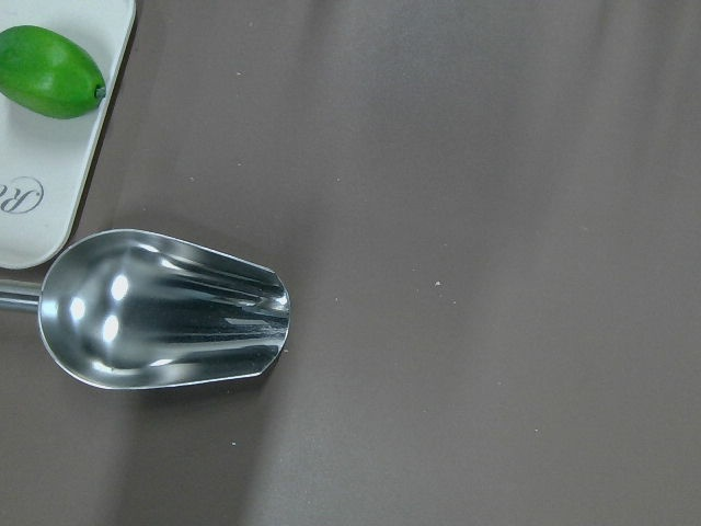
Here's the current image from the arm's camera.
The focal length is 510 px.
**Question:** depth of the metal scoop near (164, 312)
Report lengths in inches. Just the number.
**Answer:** 13.1

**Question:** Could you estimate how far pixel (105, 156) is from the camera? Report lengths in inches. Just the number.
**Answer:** 13.9

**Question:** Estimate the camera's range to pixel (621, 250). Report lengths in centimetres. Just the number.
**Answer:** 35.2

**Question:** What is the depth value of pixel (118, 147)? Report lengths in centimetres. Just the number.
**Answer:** 35.3

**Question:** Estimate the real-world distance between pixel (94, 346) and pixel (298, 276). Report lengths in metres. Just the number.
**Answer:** 0.136

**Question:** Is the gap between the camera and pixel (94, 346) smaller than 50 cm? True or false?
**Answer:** true

